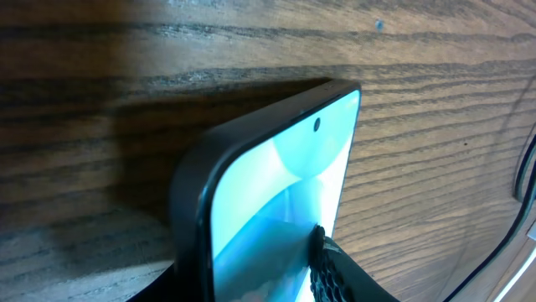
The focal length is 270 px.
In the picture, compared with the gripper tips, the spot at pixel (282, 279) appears lower.
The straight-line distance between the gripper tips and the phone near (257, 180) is 4.5 cm.
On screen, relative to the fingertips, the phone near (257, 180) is higher.
